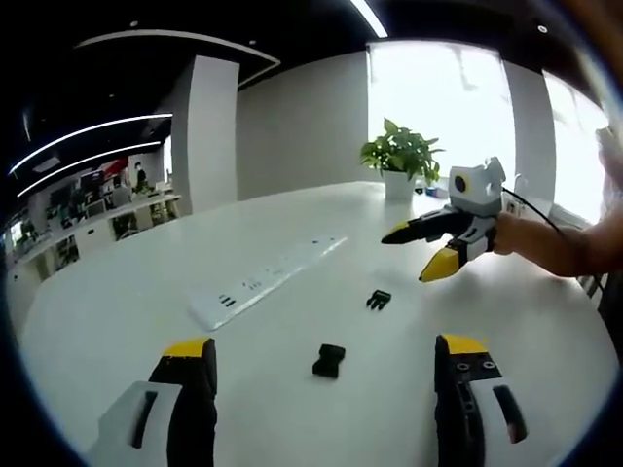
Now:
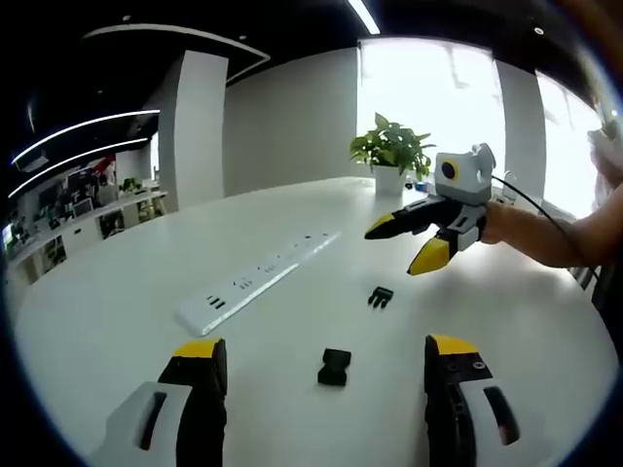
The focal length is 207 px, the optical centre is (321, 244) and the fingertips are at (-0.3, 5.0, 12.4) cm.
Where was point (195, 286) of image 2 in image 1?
[205, 286]
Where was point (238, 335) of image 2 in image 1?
[244, 332]
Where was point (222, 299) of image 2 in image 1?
[232, 298]
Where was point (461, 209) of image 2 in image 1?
[472, 221]
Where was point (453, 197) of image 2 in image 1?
[464, 209]
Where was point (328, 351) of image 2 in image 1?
[324, 347]
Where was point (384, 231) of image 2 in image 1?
[398, 237]
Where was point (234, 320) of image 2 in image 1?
[241, 318]
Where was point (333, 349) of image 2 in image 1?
[329, 344]
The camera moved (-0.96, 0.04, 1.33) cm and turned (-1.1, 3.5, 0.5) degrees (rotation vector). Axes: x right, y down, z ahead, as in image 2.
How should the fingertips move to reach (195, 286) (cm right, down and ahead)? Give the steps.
In image 1: (205, 286)
Lens distortion: too large to triangulate
Estimated depth ≈ 21.3 cm
Right of the camera ≈ -15.3 cm
Down from the camera ≈ 5.0 cm
From the fingertips = (right, down, depth) - fingertips = (-15.3, 5.0, 21.3) - (-0.3, 5.0, 12.4) = (-15.0, 0.0, 8.9) cm
Between the fingers? no
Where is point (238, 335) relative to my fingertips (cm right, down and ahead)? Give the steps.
In image 1: (244, 332)
Lens distortion: too large to triangulate
Estimated depth ≈ 15.3 cm
Right of the camera ≈ -7.0 cm
Down from the camera ≈ 7.6 cm
From the fingertips = (right, down, depth) - fingertips = (-7.0, 7.6, 15.3) - (-0.3, 5.0, 12.4) = (-6.7, 2.6, 2.9) cm
Between the fingers? no
